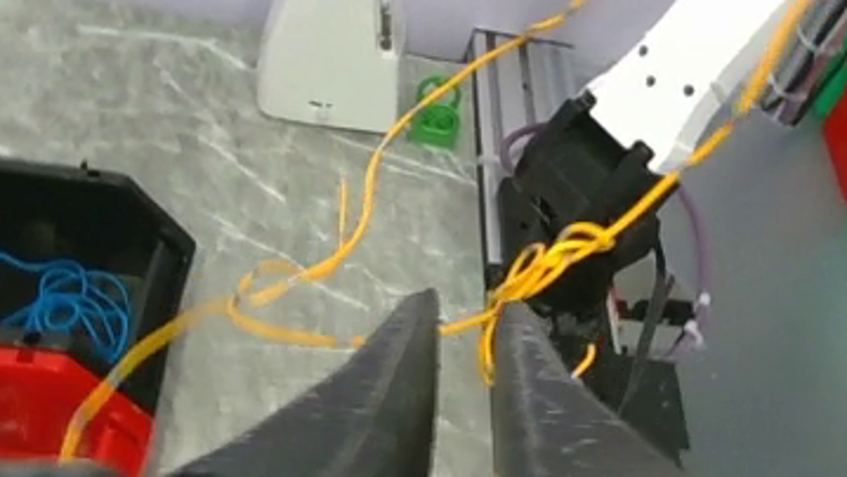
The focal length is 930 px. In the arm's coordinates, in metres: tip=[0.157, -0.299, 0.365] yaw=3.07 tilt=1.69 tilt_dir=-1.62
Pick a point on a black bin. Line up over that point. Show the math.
Black bin: at (83, 216)
Spot straight below the gripper: below the image
Error right in the image ≈ -0.167 m
Error up in the image ≈ 0.277 m
Image right, in the arm's axes = (cos(yaw), sin(yaw)) = (cos(3.07), sin(3.07)) = (-0.997, 0.072)
Image up, in the arm's axes = (-sin(yaw), cos(yaw)) = (-0.072, -0.997)
Move = error right * image right + error up * image up = -0.167 * (-0.997, 0.072) + 0.277 * (-0.072, -0.997) = (0.147, -0.288) m
New position = tip + move = (0.157, -0.299) + (0.147, -0.288) = (0.304, -0.587) m
Length of the move = sqrt(0.147^2 + (-0.288)^2) = 0.323 m
Lined up to begin with (within 0.02 m)? 0.323 >= 0.02, so no
